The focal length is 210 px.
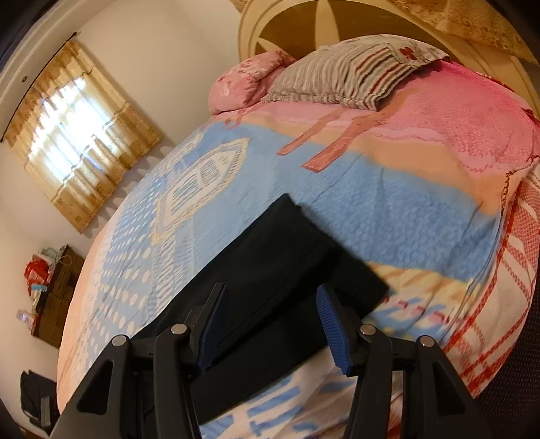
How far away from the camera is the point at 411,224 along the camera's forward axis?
120 mm

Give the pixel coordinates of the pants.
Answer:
(286, 257)

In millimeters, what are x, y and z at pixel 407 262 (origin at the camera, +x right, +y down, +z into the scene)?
(83, 25, 106)

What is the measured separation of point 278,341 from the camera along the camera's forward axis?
0.413ft

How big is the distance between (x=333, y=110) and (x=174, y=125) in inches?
81.83

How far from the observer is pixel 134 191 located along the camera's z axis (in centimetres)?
124.3

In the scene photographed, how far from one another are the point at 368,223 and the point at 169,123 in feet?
7.66

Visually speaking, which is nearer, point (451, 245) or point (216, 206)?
point (451, 245)

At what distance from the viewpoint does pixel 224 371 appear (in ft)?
0.43

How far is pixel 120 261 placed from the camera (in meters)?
0.52

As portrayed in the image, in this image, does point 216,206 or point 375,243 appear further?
point 216,206

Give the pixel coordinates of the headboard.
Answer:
(323, 23)

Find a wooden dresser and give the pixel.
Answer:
(51,292)

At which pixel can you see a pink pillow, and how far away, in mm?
(248, 78), 839 mm

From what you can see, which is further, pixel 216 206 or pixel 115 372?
pixel 216 206

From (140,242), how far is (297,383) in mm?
564

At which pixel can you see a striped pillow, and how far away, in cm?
(351, 75), 33.2 cm

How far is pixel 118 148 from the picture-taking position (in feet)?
5.62

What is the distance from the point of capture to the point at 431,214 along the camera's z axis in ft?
0.37

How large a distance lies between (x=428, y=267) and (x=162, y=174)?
1056 mm

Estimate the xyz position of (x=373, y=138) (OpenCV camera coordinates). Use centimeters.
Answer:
(12.6, -10.1, 22.3)

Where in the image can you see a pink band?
(458, 126)

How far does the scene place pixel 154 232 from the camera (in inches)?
19.49
